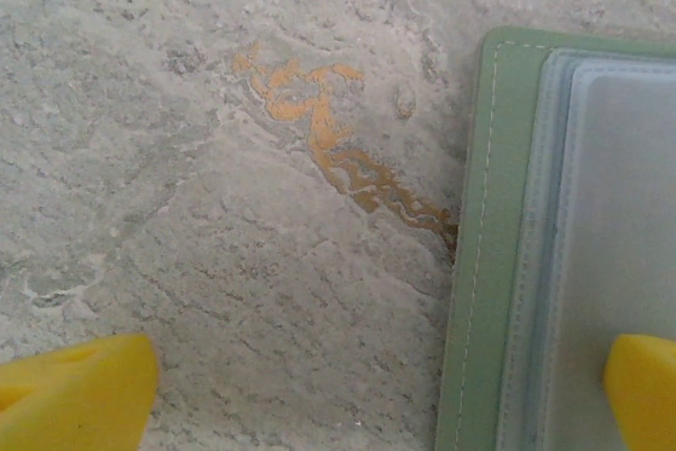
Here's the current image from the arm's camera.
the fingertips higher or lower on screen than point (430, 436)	higher
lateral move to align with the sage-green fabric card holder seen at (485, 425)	2.2 cm to the right
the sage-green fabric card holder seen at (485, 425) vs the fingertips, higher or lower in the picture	lower
